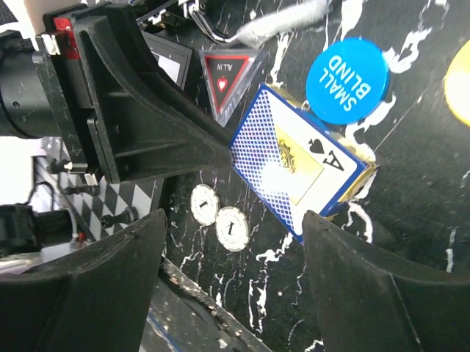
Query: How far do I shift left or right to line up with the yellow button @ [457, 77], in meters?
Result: right: 0.108
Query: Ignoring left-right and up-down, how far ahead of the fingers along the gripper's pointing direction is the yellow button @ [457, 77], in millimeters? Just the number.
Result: 43
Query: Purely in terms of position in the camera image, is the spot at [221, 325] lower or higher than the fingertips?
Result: lower
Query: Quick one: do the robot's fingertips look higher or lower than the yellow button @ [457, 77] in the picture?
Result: lower
